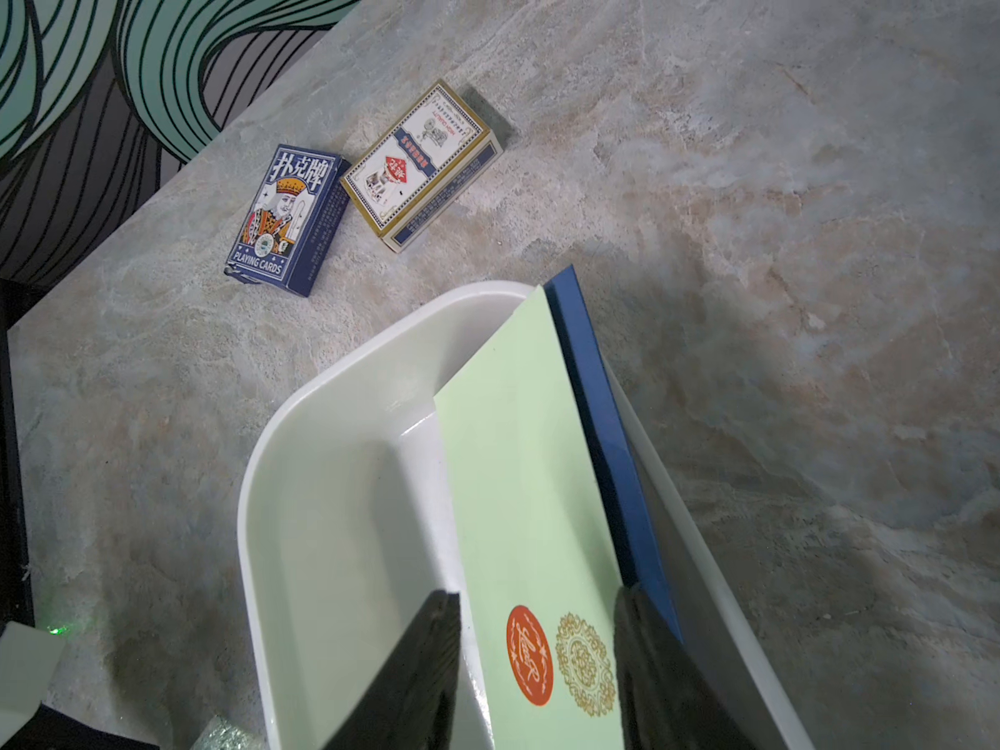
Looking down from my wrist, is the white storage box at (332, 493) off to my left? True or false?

True

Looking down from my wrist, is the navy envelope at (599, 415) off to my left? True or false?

False

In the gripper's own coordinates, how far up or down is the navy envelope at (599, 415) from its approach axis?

Up 2.6 cm

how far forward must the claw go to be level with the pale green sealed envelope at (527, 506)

4.5 cm

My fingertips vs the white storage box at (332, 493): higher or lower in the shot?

Lower

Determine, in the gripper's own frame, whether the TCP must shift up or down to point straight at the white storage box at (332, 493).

Down

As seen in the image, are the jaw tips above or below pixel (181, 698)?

Above

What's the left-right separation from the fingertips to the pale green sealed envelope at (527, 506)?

Left 0.1 cm

